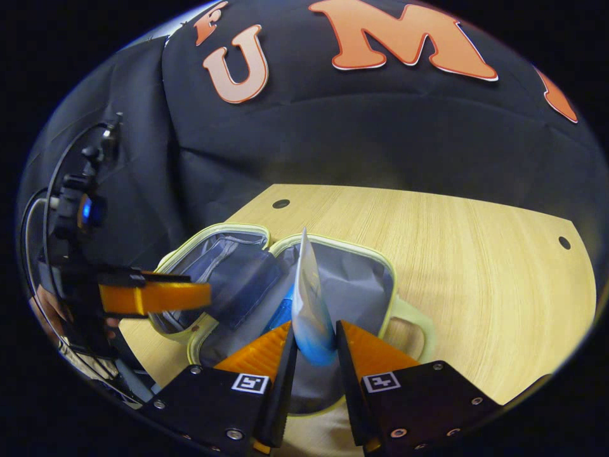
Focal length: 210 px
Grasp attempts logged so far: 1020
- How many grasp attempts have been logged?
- 1020 grasp attempts
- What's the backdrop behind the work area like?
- It's a black cloth with big orange letters on it.
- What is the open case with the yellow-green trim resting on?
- the wooden table
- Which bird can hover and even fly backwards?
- the hummingbird
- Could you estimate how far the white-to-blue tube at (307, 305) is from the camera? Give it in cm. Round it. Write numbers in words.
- Eleven centimetres
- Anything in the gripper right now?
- a white and blue tube-like item
